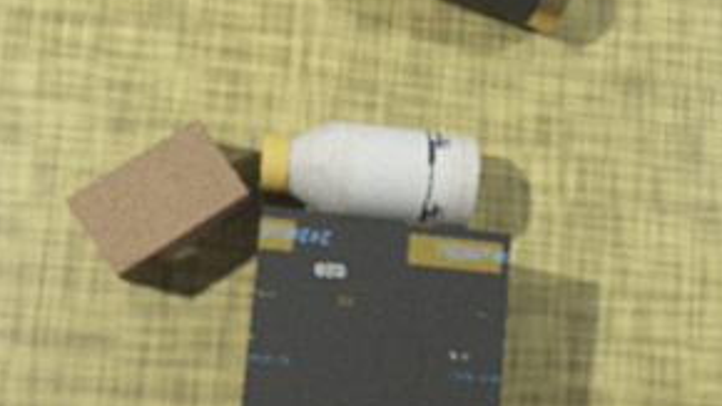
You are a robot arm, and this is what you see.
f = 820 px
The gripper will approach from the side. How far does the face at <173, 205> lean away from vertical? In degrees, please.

90

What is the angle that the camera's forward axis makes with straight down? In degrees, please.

12

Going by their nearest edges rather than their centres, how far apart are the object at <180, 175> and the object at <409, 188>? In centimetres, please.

0.7

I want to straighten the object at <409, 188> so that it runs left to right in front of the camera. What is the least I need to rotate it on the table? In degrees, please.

4

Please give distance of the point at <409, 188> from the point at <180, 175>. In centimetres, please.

11.6

